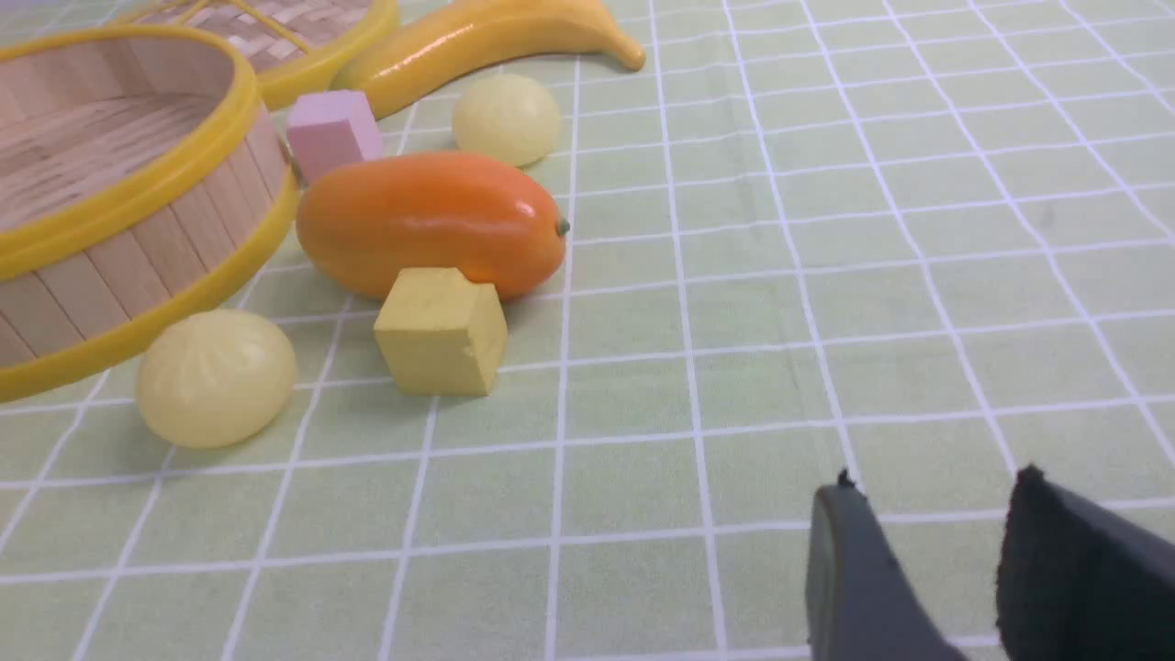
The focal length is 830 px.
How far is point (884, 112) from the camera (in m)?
0.422
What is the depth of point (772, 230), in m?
0.365
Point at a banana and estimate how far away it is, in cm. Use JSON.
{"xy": [479, 33], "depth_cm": 48.8}
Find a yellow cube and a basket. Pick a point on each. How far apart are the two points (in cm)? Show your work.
Yellow cube: at (442, 319), depth ≈ 29.4 cm
Basket: at (149, 184), depth ≈ 32.6 cm
Offset in the image plane ≈ 13.2 cm
Depth offset = 32.6 - 29.4 = 3.2 cm
Straight-line distance = √(offset in the image plane² + depth offset²) = √(13.2² + 3.2²) = 13.6 cm
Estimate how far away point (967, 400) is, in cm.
28.2
